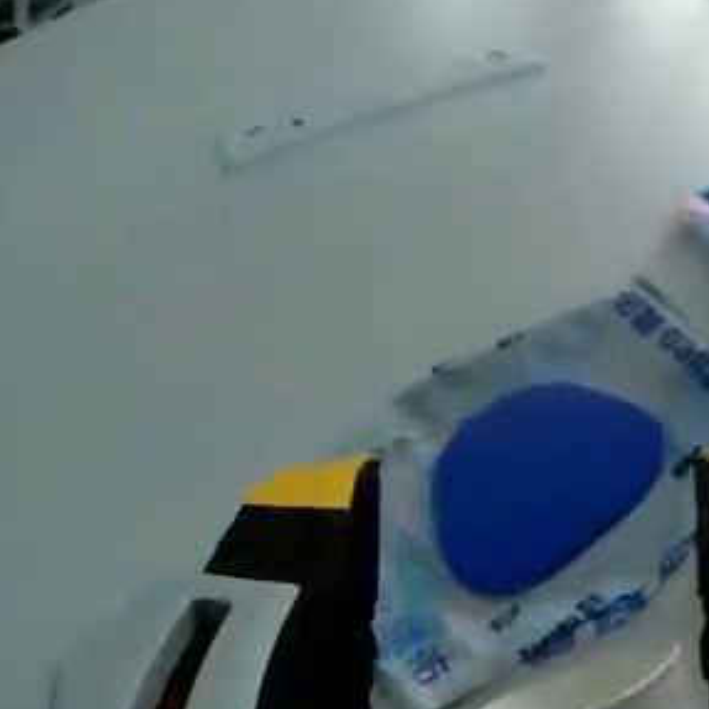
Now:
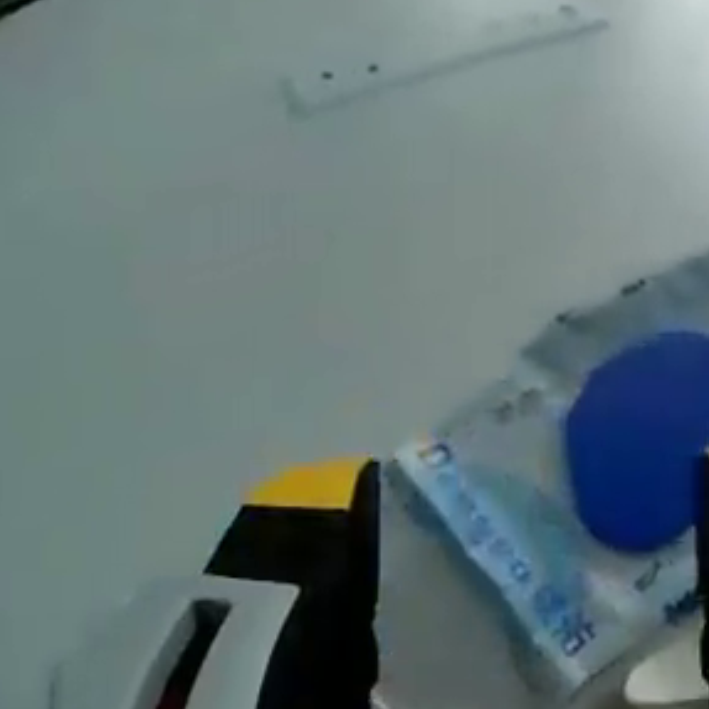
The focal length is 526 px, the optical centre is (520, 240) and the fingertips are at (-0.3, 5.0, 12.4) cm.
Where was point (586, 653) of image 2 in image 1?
[439, 684]
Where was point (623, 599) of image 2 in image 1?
[479, 639]
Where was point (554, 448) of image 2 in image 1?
[422, 493]
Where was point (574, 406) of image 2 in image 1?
[442, 454]
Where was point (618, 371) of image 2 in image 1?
[490, 422]
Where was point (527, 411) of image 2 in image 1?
[398, 458]
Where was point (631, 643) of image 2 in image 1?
[485, 679]
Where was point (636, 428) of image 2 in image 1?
[506, 476]
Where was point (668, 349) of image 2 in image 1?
[543, 400]
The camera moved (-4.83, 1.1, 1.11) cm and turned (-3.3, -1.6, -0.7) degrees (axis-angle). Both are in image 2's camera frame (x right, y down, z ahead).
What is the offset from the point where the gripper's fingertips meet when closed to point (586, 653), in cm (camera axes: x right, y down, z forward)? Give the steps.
Same point in image 1: (439, 684)
Lens distortion: too large to triangulate
Estimated depth ≈ 13.5 cm
Right of the camera ≈ 2.2 cm
Down from the camera ≈ 13.8 cm
From the fingertips = (right, down, depth) - fingertips = (2.2, 13.8, 13.5) - (-0.3, 5.0, 12.4) = (2.5, 8.8, 1.1) cm
Between the fingers? no
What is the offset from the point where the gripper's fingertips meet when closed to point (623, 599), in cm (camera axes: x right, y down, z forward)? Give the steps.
Same point in image 1: (479, 639)
Lens distortion: too large to triangulate
Estimated depth ≈ 15.0 cm
Right of the camera ≈ 3.6 cm
Down from the camera ≈ 12.5 cm
From the fingertips = (right, down, depth) - fingertips = (3.6, 12.5, 15.0) - (-0.3, 5.0, 12.4) = (3.9, 7.5, 2.6) cm
Between the fingers? no
